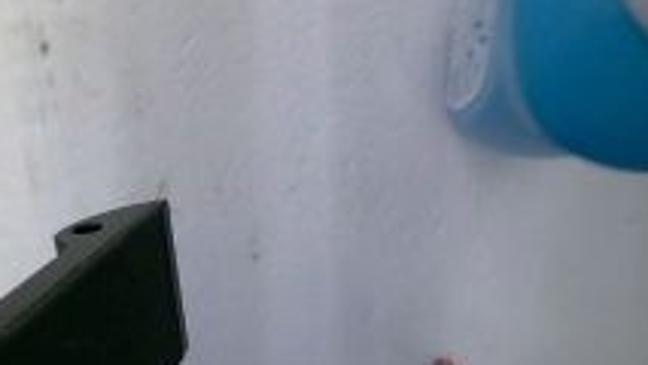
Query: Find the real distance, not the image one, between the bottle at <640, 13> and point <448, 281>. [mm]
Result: 195 millimetres.
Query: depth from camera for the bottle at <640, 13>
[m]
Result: 0.090 metres.
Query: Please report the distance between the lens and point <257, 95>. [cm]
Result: 27.4 centimetres.
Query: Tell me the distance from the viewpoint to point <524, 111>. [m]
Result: 0.121 metres.
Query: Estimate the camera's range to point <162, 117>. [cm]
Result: 27.8 centimetres.
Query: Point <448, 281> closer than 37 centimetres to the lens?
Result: Yes.
